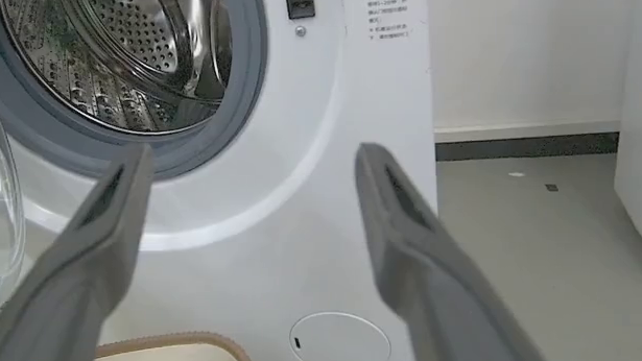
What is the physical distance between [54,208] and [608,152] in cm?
94.2

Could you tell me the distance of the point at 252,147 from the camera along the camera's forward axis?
0.497m

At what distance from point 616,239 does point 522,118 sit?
26.2 centimetres

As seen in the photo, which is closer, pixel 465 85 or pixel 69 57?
pixel 69 57

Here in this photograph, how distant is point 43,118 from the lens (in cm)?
53.9

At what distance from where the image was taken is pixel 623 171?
83.3cm

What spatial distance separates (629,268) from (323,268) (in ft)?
1.587

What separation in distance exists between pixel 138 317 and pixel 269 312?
172mm

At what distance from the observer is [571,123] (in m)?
0.979

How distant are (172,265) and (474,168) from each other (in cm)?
65.4

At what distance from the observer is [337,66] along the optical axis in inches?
17.27

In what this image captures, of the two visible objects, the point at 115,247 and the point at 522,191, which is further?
the point at 522,191

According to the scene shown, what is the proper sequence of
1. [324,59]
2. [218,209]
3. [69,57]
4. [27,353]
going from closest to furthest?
[27,353] → [324,59] → [218,209] → [69,57]

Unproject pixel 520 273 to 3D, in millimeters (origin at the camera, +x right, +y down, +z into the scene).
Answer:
(283, 132, 799)

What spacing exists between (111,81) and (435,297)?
33.91 inches

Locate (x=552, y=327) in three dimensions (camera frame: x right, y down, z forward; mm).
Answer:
(293, 185, 720)

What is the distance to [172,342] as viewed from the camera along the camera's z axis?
0.567 meters

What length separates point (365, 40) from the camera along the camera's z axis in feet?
1.330

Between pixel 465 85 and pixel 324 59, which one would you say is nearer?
pixel 324 59

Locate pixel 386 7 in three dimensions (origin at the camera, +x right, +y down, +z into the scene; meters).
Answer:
(0.050, -0.132, 0.389)

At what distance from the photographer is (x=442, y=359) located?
76 mm

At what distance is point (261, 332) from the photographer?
621mm

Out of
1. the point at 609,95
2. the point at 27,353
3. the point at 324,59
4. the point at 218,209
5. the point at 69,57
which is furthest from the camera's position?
the point at 609,95
